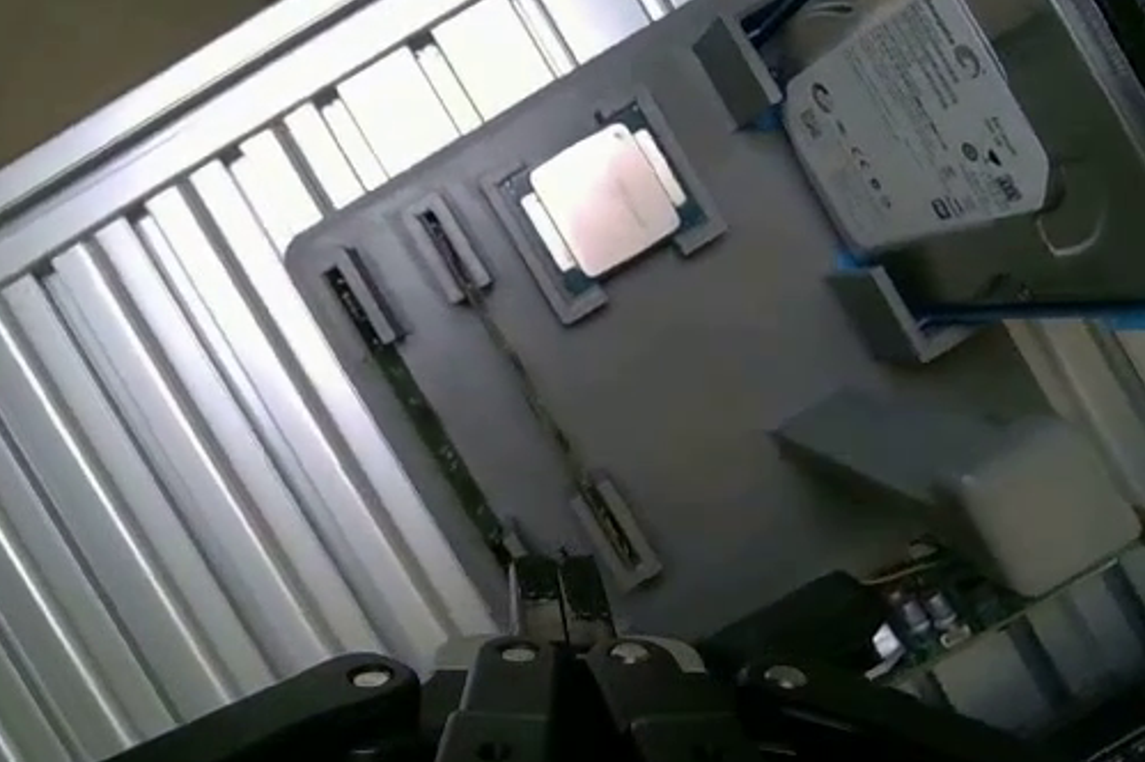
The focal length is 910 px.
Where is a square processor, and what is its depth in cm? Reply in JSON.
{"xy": [613, 200], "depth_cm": 30.1}
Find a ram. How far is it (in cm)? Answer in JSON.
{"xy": [441, 437], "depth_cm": 30.9}
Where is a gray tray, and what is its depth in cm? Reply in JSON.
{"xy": [737, 363], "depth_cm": 31.5}
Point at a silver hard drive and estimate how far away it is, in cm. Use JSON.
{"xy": [944, 134], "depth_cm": 22.3}
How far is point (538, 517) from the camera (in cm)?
31.6
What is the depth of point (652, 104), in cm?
30.3
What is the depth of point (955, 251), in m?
0.248
